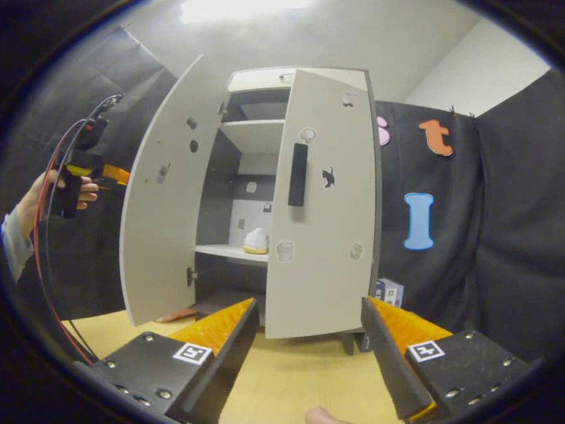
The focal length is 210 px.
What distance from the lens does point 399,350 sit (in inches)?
2.48

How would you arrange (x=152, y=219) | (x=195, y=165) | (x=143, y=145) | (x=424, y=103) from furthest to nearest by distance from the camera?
(x=424, y=103) > (x=195, y=165) > (x=152, y=219) > (x=143, y=145)

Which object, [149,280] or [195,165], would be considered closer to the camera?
[149,280]

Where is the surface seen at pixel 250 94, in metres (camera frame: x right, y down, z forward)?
(-0.136, -0.499, 0.644)

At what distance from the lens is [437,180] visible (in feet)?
2.726

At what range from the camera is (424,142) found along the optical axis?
0.878 metres

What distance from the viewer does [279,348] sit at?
1.535 ft

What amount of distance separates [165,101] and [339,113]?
0.446 m

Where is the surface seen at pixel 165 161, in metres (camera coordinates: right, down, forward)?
(-0.265, -0.126, 0.391)

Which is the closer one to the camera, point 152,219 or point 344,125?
point 152,219

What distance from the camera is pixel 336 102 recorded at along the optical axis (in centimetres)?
49.1

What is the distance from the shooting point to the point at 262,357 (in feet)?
1.399

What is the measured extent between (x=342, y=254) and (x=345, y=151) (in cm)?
28.0

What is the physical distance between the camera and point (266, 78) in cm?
61.9

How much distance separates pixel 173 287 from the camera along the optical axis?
43.0 cm

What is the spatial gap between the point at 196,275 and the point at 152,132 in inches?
17.58

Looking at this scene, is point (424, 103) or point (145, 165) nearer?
point (145, 165)

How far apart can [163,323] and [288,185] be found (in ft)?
2.109

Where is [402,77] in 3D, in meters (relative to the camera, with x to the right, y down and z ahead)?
(1.373, -1.904, 1.637)

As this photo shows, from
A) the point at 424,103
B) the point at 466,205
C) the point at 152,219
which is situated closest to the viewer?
the point at 152,219

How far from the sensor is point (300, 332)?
367 millimetres

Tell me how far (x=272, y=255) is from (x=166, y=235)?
25.6cm

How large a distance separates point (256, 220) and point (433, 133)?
1.124m
